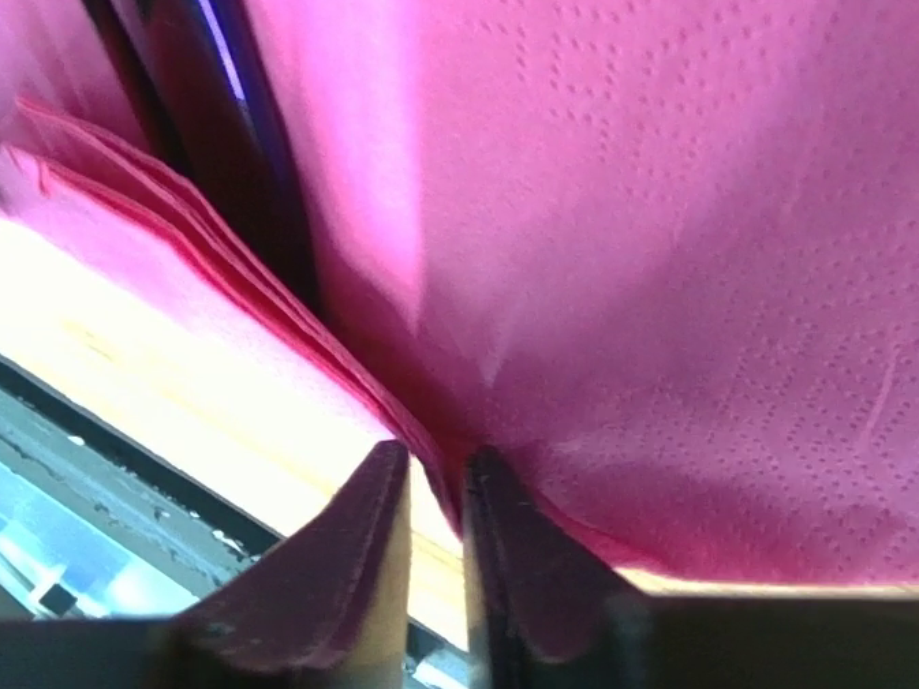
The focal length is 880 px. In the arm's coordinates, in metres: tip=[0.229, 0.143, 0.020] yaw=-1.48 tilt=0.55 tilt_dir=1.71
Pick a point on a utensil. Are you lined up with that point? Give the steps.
Utensil: at (189, 17)
Where the gripper would land: (436, 454)
Error right in the picture ≈ -0.036 m
Error up in the picture ≈ 0.070 m
Picture right, in the arm's axes = (cos(yaw), sin(yaw)) = (cos(-1.48), sin(-1.48)) = (0.091, -0.996)
Picture up, in the arm's axes = (-sin(yaw), cos(yaw)) = (0.996, 0.091)
Move = error right · picture right + error up · picture up = -0.036 · (0.091, -0.996) + 0.070 · (0.996, 0.091) = (0.066, 0.042) m
Target = tip + move = (0.229, 0.143) + (0.066, 0.042) = (0.295, 0.185) m
Distance to move = √(0.066² + 0.042²) = 0.078 m
Lined up (within 0.02 m)? 0.078 ≥ 0.02, so no
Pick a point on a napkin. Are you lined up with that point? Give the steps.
Napkin: at (724, 240)
Where the gripper would land: (436, 454)
Error right in the picture ≈ 0.034 m
Error up in the picture ≈ 0.065 m
Picture right, in the arm's axes = (cos(yaw), sin(yaw)) = (cos(-1.48), sin(-1.48)) = (0.091, -0.996)
Picture up, in the arm's axes = (-sin(yaw), cos(yaw)) = (0.996, 0.091)
Move = error right · picture right + error up · picture up = 0.034 · (0.091, -0.996) + 0.065 · (0.996, 0.091) = (0.068, -0.028) m
Target = tip + move = (0.229, 0.143) + (0.068, -0.028) = (0.297, 0.115) m
Distance to move = √(0.068² + (-0.028)²) = 0.074 m
Lined up (within 0.02 m)? 0.074 ≥ 0.02, so no
